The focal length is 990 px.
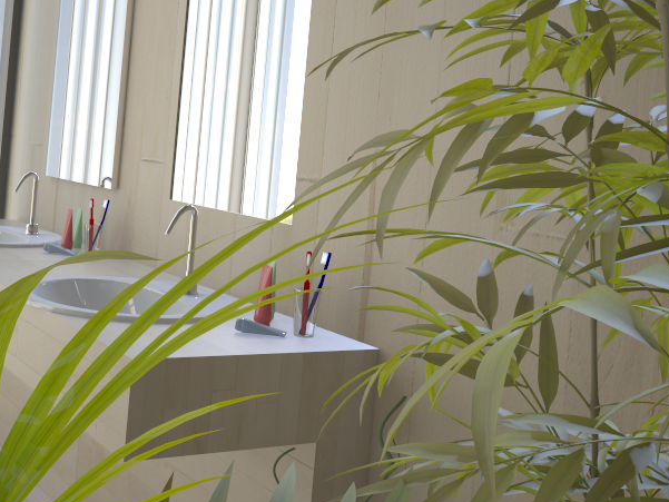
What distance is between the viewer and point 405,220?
1935 mm

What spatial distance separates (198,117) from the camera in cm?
267

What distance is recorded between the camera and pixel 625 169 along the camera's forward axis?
2.50 ft

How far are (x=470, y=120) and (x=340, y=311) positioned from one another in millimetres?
1491

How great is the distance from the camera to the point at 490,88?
56cm

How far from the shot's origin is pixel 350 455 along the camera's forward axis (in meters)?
1.99

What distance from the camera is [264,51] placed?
239 cm

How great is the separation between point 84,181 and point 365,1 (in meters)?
1.57

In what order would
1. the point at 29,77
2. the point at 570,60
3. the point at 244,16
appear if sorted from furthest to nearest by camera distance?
1. the point at 29,77
2. the point at 244,16
3. the point at 570,60

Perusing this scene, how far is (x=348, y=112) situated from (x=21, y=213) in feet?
7.31

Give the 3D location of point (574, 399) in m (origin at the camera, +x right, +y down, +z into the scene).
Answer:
(0.37, 0.23, 1.59)

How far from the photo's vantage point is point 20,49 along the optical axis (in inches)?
158

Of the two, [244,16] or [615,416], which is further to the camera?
[244,16]

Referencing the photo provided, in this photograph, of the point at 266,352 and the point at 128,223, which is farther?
the point at 128,223

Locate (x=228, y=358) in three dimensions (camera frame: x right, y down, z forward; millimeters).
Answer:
(-192, 194, 1800)

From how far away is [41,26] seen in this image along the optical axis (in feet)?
12.4

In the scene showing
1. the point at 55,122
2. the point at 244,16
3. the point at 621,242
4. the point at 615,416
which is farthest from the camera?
the point at 55,122

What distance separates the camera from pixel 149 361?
284mm

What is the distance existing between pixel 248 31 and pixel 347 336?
86cm

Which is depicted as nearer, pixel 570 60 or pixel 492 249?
pixel 570 60

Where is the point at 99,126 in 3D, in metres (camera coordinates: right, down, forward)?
(-0.77, -0.41, 3.19)

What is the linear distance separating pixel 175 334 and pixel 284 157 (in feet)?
1.86
